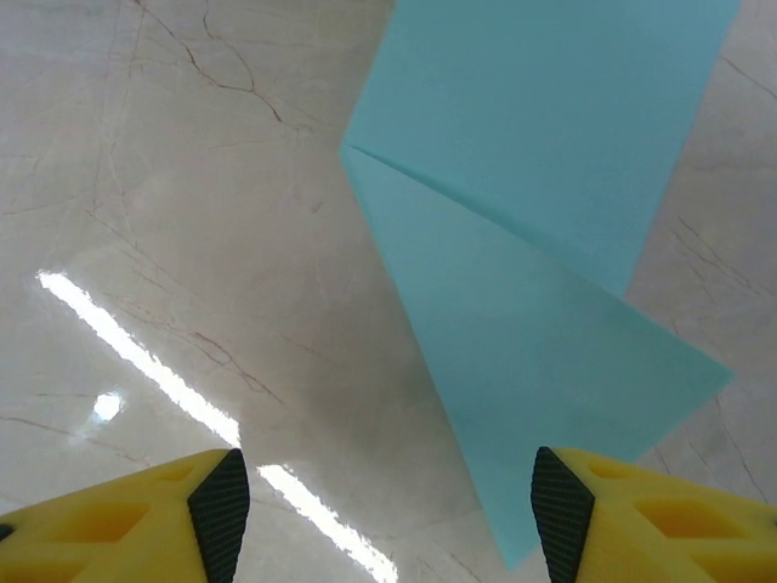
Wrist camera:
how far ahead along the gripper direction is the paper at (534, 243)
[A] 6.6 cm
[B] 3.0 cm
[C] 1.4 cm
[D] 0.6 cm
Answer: A
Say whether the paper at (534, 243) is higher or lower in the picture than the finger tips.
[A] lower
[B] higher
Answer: B
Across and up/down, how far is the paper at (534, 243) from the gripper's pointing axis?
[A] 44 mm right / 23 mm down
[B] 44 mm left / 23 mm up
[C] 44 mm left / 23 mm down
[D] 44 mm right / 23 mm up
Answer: D
